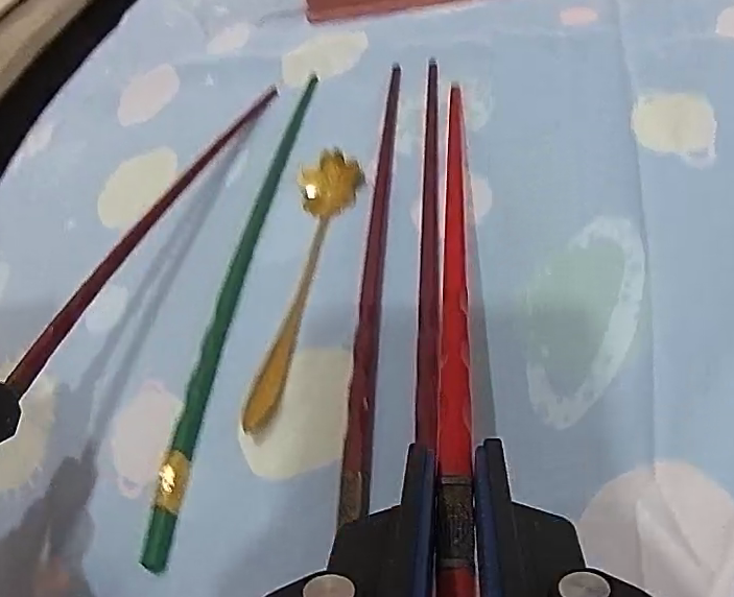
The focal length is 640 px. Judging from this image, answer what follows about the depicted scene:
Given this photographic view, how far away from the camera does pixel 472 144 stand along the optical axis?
24.6cm

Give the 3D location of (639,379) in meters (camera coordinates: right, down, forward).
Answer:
(0.075, 0.023, 0.168)

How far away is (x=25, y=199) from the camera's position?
363 millimetres

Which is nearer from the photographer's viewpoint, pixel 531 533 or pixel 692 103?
pixel 531 533

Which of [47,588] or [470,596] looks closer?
[470,596]

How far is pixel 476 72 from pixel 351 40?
86 mm

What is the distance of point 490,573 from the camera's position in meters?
0.08

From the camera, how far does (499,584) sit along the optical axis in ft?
0.26

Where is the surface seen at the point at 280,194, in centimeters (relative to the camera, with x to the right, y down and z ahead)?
(-3.7, -4.4, 27.0)

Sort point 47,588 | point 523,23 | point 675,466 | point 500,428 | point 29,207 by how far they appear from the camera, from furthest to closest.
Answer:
point 29,207 → point 523,23 → point 47,588 → point 500,428 → point 675,466

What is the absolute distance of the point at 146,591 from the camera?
18.4 centimetres

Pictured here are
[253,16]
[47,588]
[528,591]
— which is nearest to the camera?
[528,591]

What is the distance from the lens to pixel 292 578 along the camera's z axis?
170 mm

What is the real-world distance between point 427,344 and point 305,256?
6.8cm

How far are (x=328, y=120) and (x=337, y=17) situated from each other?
9.8cm

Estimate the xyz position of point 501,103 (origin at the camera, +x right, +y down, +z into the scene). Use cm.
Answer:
(5.4, -8.1, 25.5)

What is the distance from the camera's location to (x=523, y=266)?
0.20 meters

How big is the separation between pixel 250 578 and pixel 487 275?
120 millimetres

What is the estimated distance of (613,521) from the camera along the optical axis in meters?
0.15

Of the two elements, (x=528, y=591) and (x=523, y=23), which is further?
(x=523, y=23)

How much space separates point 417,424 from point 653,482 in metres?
0.07

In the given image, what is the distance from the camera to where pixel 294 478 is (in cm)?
18.9

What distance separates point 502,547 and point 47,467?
208 millimetres
